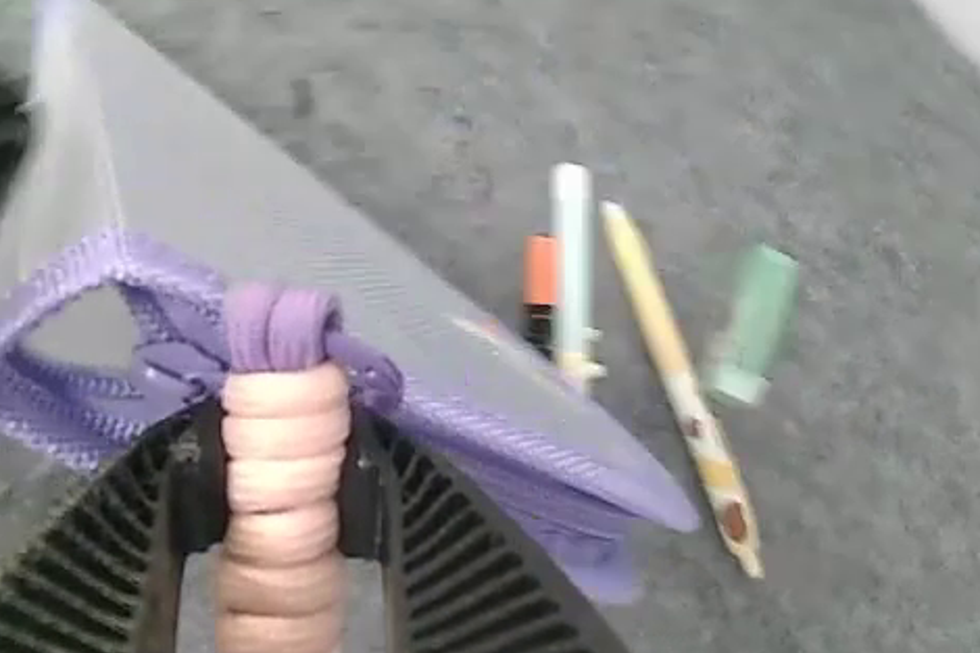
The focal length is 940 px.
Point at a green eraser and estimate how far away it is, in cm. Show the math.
Position in the image: (745, 347)
Edge pixels: (729, 397), (778, 251)
Size in the image = √((778 − 729)² + (397 − 251)²) = 154 px
Actual size ≈ 6.0 cm
Depth = focal length × actual size ÷ size in the image = 940 × 6.0 ÷ 154 = 36.6 cm
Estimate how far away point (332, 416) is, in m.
0.134
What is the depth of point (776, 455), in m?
0.355
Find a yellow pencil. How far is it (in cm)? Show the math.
Position in the image: (699, 426)
Edge pixels: (613, 204), (758, 577)
Size in the image = √((758 − 613)² + (577 − 204)²) = 400 px
Actual size ≈ 14.6 cm
Depth = focal length × actual size ÷ size in the image = 940 × 14.6 ÷ 400 = 34.3 cm
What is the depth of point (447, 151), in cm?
34.6
